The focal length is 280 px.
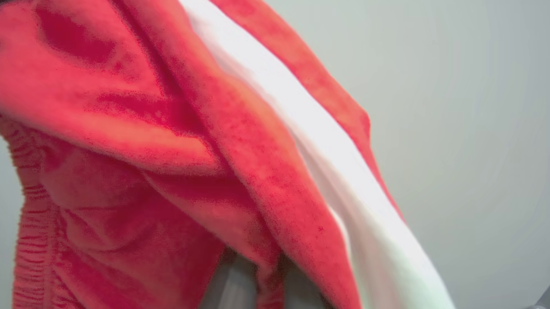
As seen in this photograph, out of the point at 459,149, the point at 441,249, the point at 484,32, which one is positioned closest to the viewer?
the point at 484,32

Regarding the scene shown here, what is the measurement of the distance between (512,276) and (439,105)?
0.362 metres

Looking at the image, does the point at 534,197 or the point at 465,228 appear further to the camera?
the point at 465,228

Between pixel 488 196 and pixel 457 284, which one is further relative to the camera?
pixel 457 284

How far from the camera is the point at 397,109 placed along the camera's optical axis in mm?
510

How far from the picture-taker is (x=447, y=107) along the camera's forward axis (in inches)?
18.94

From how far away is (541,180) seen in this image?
46.0cm

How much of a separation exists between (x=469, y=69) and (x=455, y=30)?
6.6cm

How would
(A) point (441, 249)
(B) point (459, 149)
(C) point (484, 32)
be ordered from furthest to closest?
(A) point (441, 249) → (B) point (459, 149) → (C) point (484, 32)

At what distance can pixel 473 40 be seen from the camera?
0.441 m

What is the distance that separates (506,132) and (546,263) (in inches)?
10.26

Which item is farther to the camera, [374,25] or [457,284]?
[457,284]

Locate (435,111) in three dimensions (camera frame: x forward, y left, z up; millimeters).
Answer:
(489, -278, 75)

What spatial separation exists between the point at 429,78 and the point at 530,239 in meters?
0.342

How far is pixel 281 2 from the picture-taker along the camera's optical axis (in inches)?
20.42

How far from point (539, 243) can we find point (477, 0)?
0.429 meters

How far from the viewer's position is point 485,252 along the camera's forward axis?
52.2 centimetres

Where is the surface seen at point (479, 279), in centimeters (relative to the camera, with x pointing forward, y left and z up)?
(53.9, -40.8, -24.9)

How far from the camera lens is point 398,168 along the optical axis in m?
0.539

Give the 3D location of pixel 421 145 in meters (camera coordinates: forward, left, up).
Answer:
(0.514, -0.267, 0.015)

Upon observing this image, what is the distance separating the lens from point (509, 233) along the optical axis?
1.635ft

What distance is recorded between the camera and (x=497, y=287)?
1.739 ft

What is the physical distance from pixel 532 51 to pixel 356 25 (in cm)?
26.5
